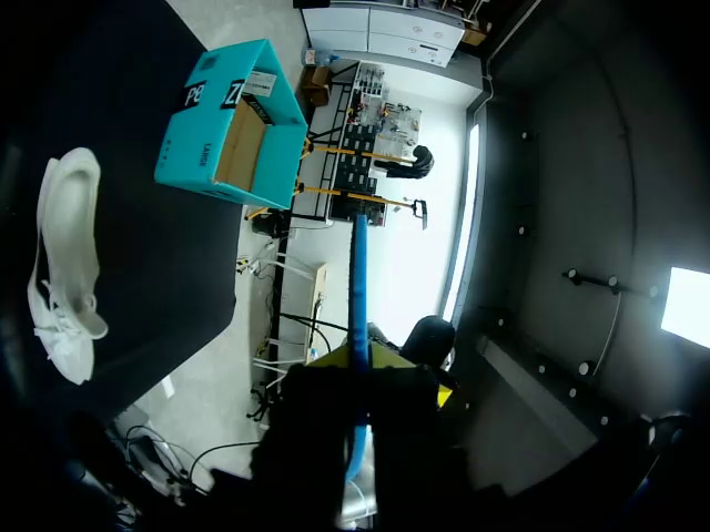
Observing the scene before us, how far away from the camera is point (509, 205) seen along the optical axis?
2785mm

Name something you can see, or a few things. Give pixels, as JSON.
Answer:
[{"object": "insole", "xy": [357, 288]}]

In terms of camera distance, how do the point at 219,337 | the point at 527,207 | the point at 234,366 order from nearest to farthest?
the point at 219,337
the point at 234,366
the point at 527,207

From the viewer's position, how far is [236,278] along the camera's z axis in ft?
6.924

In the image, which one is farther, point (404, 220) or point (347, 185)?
point (404, 220)

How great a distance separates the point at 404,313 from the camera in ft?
10.534

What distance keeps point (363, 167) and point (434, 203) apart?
111.9cm

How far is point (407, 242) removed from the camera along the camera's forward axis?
10.206 ft

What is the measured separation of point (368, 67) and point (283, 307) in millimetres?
3693

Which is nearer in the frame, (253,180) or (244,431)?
(253,180)

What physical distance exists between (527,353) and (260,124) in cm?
332.9

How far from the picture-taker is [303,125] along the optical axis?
2.064 feet

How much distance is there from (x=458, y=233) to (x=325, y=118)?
2512 millimetres

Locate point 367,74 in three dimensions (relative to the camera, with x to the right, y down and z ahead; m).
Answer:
(0.107, -2.643, 2.548)

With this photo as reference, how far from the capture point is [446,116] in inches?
117.39

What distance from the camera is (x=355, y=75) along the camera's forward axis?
2501mm

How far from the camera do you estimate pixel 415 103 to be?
2938 mm

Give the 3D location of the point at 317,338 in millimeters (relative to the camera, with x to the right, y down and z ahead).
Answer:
(-600, 1104, 3150)
